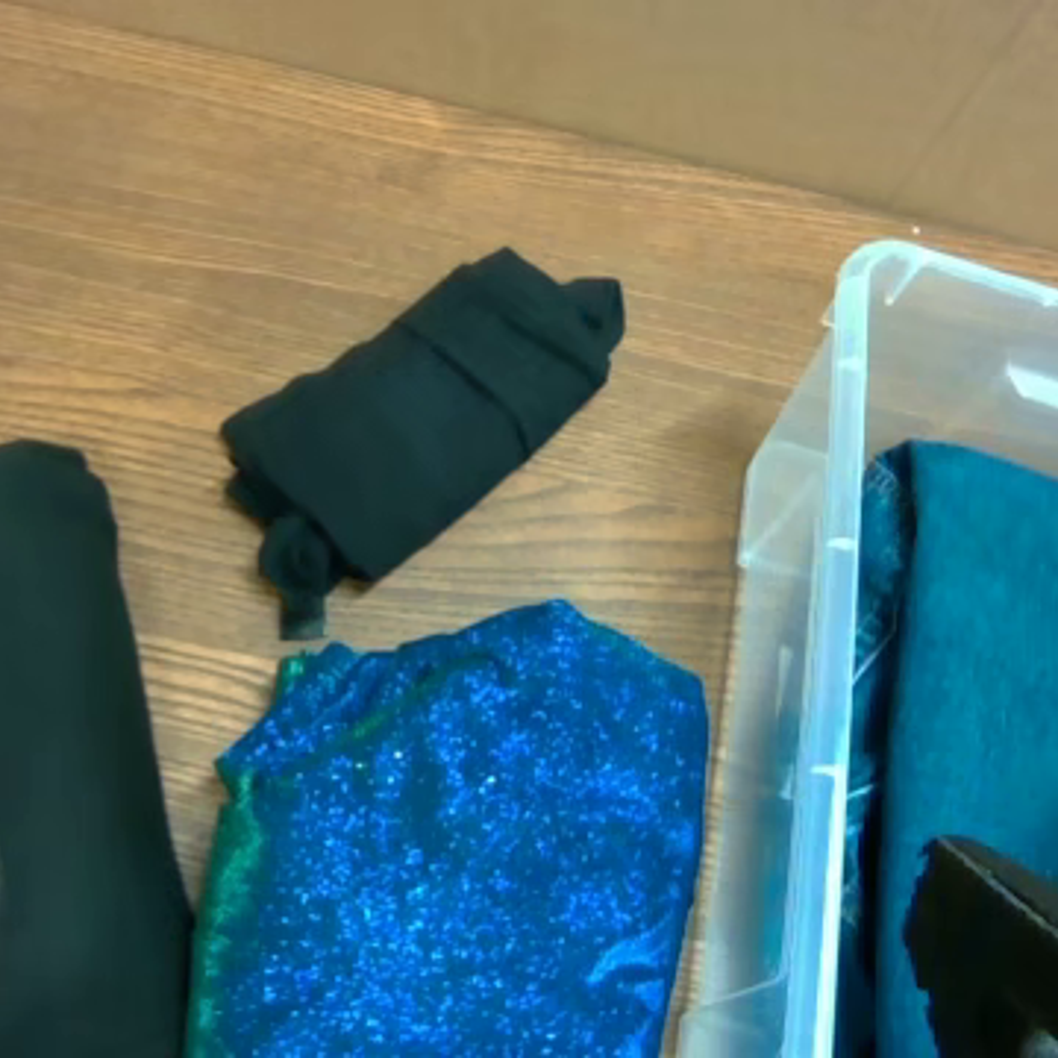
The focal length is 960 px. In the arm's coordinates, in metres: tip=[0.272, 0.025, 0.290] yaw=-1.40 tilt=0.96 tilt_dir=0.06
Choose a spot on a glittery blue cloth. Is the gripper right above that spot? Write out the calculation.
Glittery blue cloth: at (456, 853)
Spot straight below the gripper: (327, 983)
Gap right in the image ~ 0.040 m
Gap up in the image ~ 0.040 m
Image right, in the arm's axes = (cos(yaw), sin(yaw)) = (cos(-1.40), sin(-1.40)) = (0.170, -0.985)
Image up, in the arm's axes = (-sin(yaw), cos(yaw)) = (0.985, 0.170)
Move = gap right * image right + gap up * image up = 0.040 * (0.170, -0.985) + 0.040 * (0.985, 0.170) = (0.046, -0.033) m
New position = tip + move = (0.272, 0.025) + (0.046, -0.033) = (0.318, -0.008) m
Length of the move = sqrt(0.046**2 + (-0.033)**2) = 0.057 m
Lined up (within 0.02 m)? 0.057 >= 0.02, so no
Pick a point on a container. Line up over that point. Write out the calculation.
Container: at (971, 357)
Spot straight below the gripper: (327, 983)
Gap right in the image ~ 0.264 m
Gap up in the image ~ 0.252 m
Image right, in the arm's axes = (cos(yaw), sin(yaw)) = (cos(-1.40), sin(-1.40)) = (0.170, -0.985)
Image up, in the arm's axes = (-sin(yaw), cos(yaw)) = (0.985, 0.170)
Move = gap right * image right + gap up * image up = 0.264 * (0.170, -0.985) + 0.252 * (0.985, 0.170) = (0.293, -0.217) m
New position = tip + move = (0.272, 0.025) + (0.293, -0.217) = (0.565, -0.192) m
Length of the move = sqrt(0.293**2 + (-0.217)**2) = 0.365 m
Already lined up (within 0.02 m)? 0.365 >= 0.02, so no
